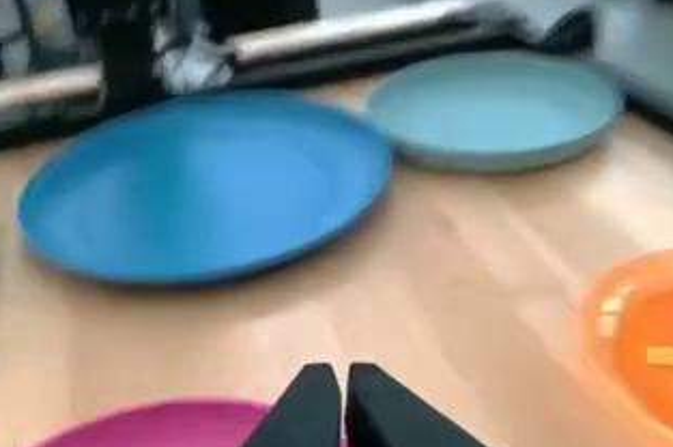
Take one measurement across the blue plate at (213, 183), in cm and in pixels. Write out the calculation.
Real size ≈ 25.4 cm
Edges: (20, 210), (390, 169)
Size in pixels = √((390 − 20)² + (210 − 169)²) = 372 px
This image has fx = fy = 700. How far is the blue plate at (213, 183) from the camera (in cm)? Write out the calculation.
Depth = focal length × real size / size in pixels = 700 × 25.4 / 372 = 47.8 cm
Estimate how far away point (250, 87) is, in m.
0.639
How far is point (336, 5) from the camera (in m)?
3.336
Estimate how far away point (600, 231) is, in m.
0.411
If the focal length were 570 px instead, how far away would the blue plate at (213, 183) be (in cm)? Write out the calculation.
Depth = focal length × real size / size in pixels = 570 × 25.4 / 372 = 38.9 cm
